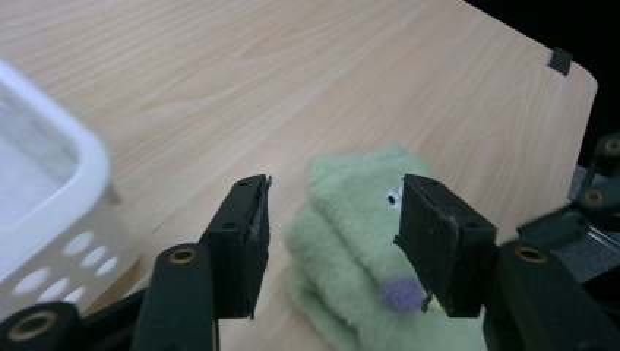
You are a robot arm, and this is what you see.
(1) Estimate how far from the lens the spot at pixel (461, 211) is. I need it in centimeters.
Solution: 7.8 cm
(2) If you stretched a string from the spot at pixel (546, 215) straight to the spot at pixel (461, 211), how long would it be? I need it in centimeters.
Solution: 8.5 cm
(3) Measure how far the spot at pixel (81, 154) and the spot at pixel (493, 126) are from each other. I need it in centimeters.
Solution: 27.9 cm
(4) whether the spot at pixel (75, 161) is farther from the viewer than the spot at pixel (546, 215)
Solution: no
